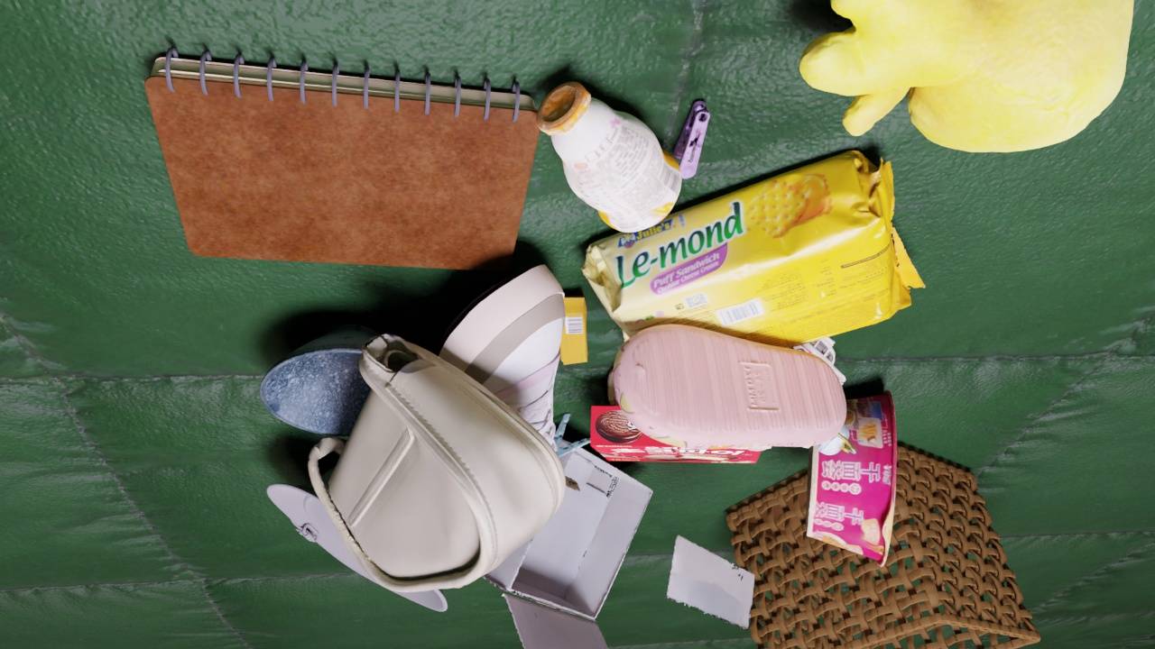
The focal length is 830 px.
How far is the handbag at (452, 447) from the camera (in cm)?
65.0
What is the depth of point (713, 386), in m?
0.60
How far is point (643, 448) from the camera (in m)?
0.79
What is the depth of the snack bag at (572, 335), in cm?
71.3
